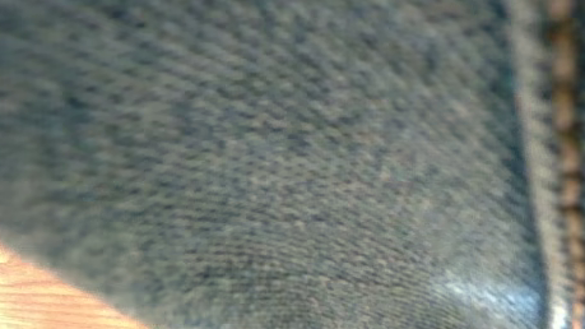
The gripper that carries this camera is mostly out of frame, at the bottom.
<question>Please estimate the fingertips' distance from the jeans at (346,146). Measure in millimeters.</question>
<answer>About 53 millimeters</answer>
